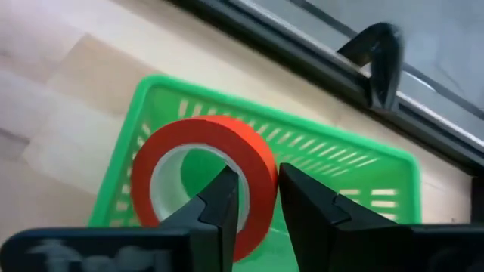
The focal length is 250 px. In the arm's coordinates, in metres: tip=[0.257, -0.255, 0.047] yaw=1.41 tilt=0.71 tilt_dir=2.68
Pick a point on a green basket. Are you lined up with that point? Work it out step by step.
Green basket: pixel (355, 170)
Spot straight below the gripper: (264, 176)
Offset right in the image ≈ 0.072 m
Offset up in the image ≈ 0.011 m
Image right, in the arm's axes = (cos(yaw), sin(yaw)) = (cos(1.41), sin(1.41)) = (0.160, 0.987)
Image up, in the arm's axes = (-sin(yaw), cos(yaw)) = (-0.987, 0.160)
Move = offset right × image right + offset up × image up = 0.072 × (0.160, 0.987) + 0.011 × (-0.987, 0.160) = (0.001, 0.073) m
New position = tip + move = (0.257, -0.255) + (0.001, 0.073) = (0.258, -0.182) m
Distance to move = √(0.001² + 0.073²) = 0.073 m
Lined up (within 0.02 m)? 0.073 ≥ 0.02, so no
